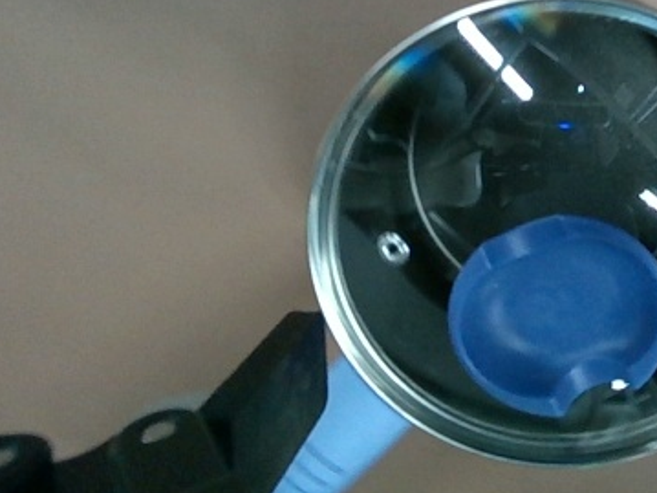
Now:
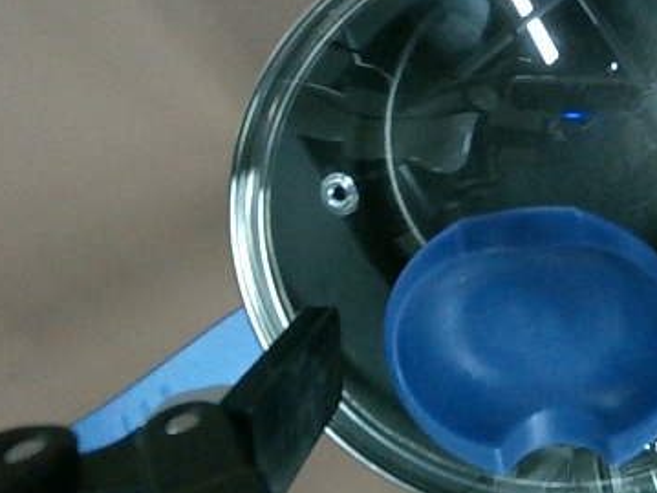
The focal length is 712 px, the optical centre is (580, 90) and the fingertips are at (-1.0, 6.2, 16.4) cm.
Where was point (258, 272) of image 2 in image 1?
[349, 327]
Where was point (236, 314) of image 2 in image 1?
[341, 365]
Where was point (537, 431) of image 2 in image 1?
[578, 379]
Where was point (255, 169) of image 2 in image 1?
[325, 249]
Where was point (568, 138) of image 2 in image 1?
[559, 148]
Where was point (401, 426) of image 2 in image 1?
[484, 414]
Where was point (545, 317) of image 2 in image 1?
[561, 297]
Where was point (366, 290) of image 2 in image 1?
[430, 317]
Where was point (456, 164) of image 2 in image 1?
[474, 197]
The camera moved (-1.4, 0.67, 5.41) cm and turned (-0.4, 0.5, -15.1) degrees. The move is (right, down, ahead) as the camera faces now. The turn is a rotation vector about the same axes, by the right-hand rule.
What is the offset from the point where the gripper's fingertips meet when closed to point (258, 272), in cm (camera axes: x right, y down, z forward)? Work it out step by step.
In image 1: (349, 327)
Lens distortion: small
Corrected for the turn = (349, 327) rotated by (0.4, -0.5, 15.1) degrees = (289, 253)
Disparity in x = 289 - 258 = 31 px
Pixels from centre = 289 - 580 = -291 px
Depth = (focal length * move right - pixels from centre * move ahead) / disparity = (712 * (-1.4) - (-291) * 5.41) / 31 = (-996.8 - (-1574.31)) / 31 = 577.51 / 31 = 18.6 cm
Right of the camera = (x - centre x) * depth / focal length = (258 - 580) * 18.6 / 712 = -8.4 cm
Down from the camera = (y - centre y) * depth / focal length = (272 - 90) * 18.6 / 712 = 4.8 cm
From the fingertips = (right, down, depth) - fingertips = (-8.4, 4.8, 18.6) - (-1.0, 6.2, 16.4) = (-7.4, -1.4, 2.2) cm
Between the fingers? no
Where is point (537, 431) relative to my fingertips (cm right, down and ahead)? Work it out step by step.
In image 1: (578, 379)
Lens distortion: small
Corrected for the turn = (578, 379) rotated by (0.4, -0.5, 15.1) degrees = (497, 362)
Disparity in y = 362 - 431 = -69 px
Pixels from centre = 362 - 90 = 272 px
Depth = (focal length * move down - pixels from centre * move ahead) / disparity = (712 * 0.67 - 272 * 5.41) / (-69) = (477.04 - 1471.52) / (-69) = -994.48 / (-69) = 14.4 cm
Right of the camera = (x - centre x) * depth / focal length = (537 - 580) * 14.4 / 712 = -0.9 cm
Down from the camera = (y - centre y) * depth / focal length = (431 - 90) * 14.4 / 712 = 6.9 cm
From the fingertips = (right, down, depth) - fingertips = (-0.9, 6.9, 14.4) - (-1.0, 6.2, 16.4) = (0.1, 0.7, -2.0) cm
Between the fingers? yes
